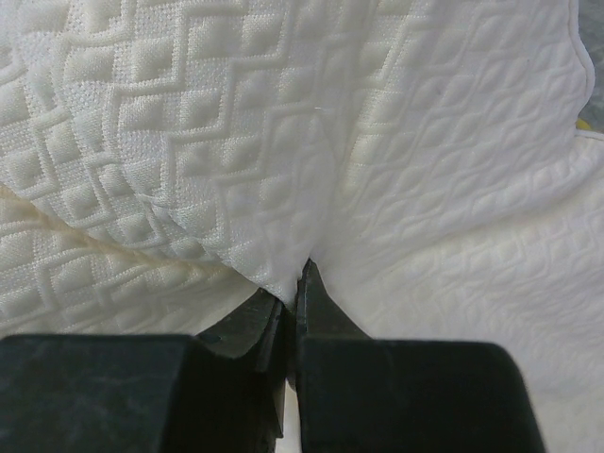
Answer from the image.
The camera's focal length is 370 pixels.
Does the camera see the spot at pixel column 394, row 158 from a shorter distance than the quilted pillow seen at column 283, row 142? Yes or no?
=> no
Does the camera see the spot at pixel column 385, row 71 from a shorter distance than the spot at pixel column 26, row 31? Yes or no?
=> no
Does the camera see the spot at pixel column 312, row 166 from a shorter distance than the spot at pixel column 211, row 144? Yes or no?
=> no
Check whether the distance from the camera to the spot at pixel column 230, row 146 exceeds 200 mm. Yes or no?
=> no
